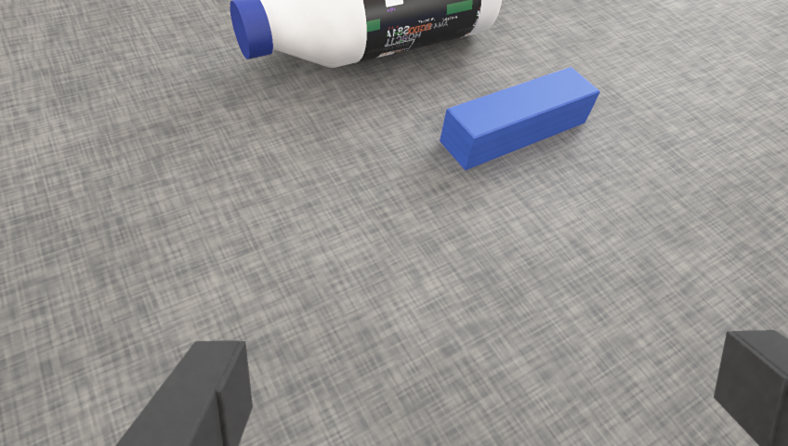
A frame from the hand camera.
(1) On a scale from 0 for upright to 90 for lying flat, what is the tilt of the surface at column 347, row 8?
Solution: 34 degrees
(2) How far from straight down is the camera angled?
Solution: 38 degrees
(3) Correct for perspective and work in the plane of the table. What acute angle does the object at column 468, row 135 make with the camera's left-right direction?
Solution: 31 degrees
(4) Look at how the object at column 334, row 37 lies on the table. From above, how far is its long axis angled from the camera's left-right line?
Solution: 28 degrees
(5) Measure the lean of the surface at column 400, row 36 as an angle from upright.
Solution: 9 degrees
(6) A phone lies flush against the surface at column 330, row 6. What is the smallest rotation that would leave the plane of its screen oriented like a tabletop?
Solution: 56 degrees
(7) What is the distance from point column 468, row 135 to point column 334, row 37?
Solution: 9.0 centimetres
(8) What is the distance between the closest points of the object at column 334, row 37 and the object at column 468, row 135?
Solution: 5.7 centimetres
